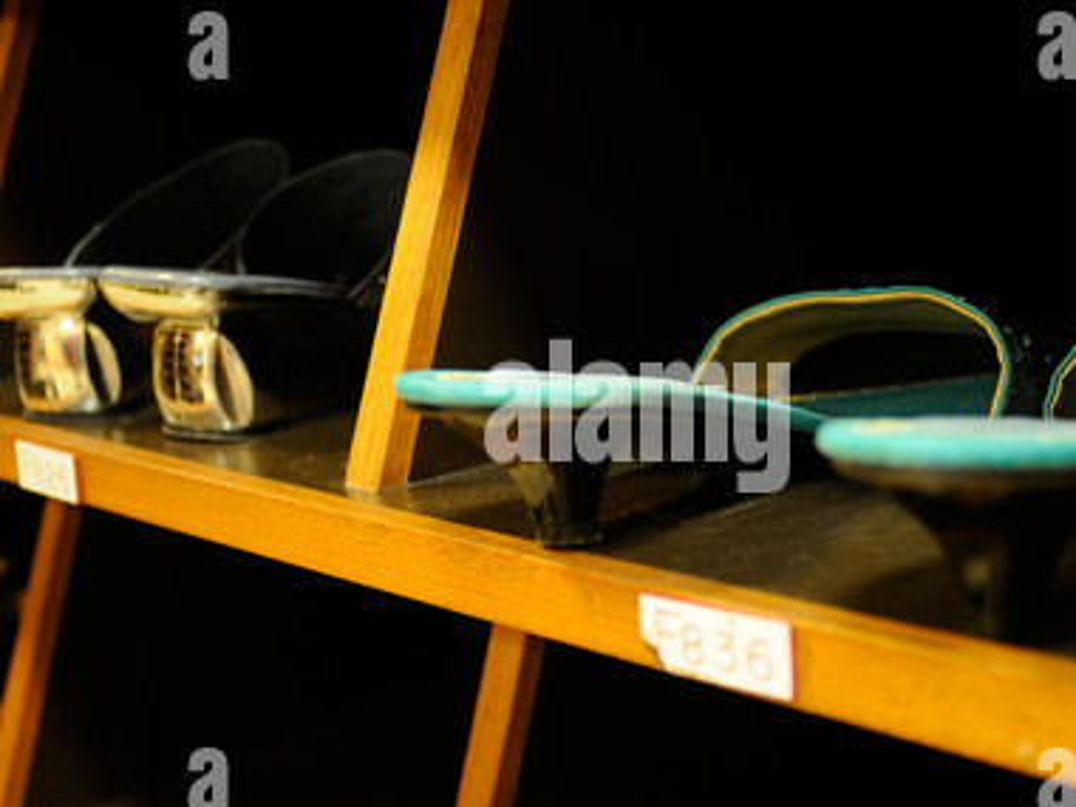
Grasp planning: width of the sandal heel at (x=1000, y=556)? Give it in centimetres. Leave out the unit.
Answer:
3.3
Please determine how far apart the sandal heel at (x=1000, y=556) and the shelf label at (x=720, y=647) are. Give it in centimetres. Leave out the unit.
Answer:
8.6
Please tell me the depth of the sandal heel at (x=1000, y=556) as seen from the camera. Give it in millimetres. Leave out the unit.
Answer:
446
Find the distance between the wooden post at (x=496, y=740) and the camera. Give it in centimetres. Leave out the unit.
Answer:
60.5
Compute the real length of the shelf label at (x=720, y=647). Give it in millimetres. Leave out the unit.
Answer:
45
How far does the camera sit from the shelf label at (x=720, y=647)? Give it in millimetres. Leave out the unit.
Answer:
491
